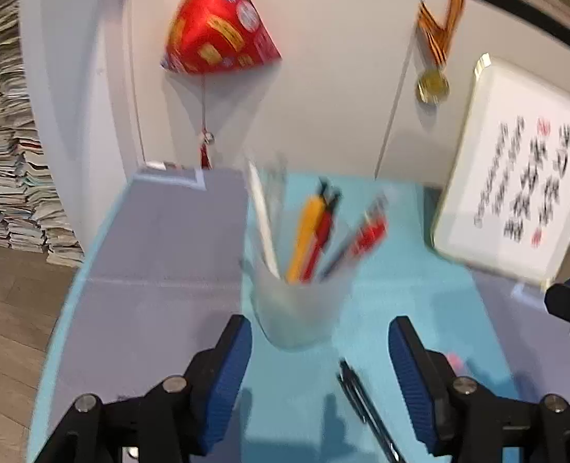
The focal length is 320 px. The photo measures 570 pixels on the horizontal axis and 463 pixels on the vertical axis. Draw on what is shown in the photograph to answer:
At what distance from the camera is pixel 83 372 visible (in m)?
0.212

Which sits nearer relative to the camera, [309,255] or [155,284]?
[309,255]

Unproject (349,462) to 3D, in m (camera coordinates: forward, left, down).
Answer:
(0.182, -0.041, 0.166)

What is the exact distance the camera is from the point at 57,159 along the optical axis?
22.92 inches

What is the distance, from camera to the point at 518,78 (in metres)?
0.254

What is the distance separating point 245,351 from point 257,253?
9.9cm

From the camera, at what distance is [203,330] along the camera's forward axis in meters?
0.257

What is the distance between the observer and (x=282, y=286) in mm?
192

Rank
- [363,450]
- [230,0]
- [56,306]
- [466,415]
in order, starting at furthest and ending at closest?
[56,306], [230,0], [363,450], [466,415]

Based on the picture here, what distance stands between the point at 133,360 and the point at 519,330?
38.0 centimetres

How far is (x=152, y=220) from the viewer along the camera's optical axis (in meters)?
0.349

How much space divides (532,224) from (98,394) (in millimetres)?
474

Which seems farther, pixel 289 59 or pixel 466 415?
pixel 289 59

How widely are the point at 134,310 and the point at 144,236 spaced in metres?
0.095

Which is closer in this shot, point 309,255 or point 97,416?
point 97,416

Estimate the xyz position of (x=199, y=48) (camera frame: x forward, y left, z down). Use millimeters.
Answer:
(359, 119, -238)

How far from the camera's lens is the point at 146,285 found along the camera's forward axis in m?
0.284

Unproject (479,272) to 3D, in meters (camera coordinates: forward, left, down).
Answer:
(0.323, -0.226, 0.047)

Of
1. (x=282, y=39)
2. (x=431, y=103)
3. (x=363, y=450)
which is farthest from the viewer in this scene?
(x=431, y=103)

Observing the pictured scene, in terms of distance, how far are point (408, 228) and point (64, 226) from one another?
96.0 cm

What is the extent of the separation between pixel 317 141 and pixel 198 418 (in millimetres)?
606

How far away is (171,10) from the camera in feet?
1.443

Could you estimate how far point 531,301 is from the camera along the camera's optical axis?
29.1cm
